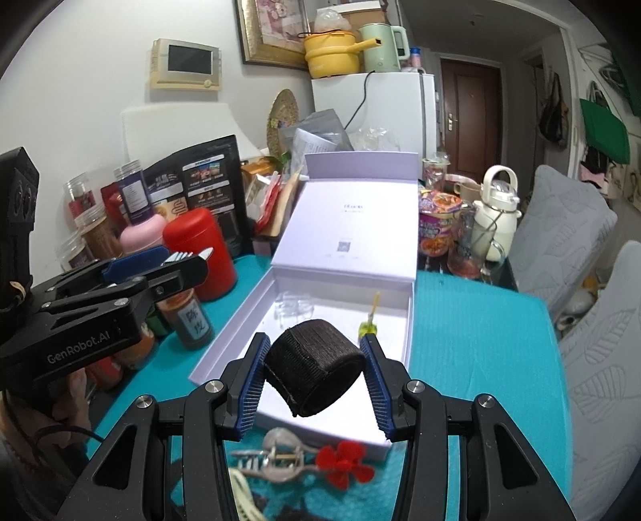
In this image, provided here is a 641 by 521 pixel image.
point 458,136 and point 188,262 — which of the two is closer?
point 188,262

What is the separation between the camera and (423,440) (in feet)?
0.168

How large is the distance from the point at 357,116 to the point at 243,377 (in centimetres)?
103.1

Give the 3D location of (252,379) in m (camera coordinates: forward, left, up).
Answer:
(0.084, 0.023, -0.039)

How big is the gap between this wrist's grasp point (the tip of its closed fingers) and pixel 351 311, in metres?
0.242

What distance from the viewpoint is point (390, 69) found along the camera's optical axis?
2.255 ft

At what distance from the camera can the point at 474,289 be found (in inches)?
13.73

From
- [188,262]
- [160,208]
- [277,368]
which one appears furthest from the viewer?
[160,208]

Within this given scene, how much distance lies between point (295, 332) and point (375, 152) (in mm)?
418

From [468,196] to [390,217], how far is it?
426 mm

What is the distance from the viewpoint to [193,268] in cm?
13.5

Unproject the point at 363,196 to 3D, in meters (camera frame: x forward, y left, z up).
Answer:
(0.424, -0.087, 0.138)

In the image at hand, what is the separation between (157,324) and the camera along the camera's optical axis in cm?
35.0

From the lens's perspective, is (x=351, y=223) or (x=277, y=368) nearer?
(x=277, y=368)

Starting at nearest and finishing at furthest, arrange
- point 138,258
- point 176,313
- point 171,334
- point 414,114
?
point 138,258, point 176,313, point 171,334, point 414,114

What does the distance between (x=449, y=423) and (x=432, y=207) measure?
43.7cm

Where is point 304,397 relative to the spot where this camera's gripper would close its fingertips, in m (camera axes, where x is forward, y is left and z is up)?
(-0.045, 0.005, -0.009)

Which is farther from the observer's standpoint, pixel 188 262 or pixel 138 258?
pixel 138 258

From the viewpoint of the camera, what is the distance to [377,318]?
0.345 meters

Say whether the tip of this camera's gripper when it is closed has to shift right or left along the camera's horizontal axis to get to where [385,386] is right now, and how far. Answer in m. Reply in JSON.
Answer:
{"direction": "right", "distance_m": 0.023}

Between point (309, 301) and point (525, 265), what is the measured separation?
2.211 feet

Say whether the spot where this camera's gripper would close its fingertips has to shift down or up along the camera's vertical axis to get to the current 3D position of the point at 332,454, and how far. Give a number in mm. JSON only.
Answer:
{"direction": "down", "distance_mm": 120}

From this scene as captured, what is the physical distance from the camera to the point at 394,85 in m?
0.704

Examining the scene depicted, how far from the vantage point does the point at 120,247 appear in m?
0.333

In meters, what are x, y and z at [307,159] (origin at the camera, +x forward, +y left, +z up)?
(0.467, 0.016, 0.232)

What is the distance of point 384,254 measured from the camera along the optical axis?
34.8cm

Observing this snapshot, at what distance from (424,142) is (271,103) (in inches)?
23.95
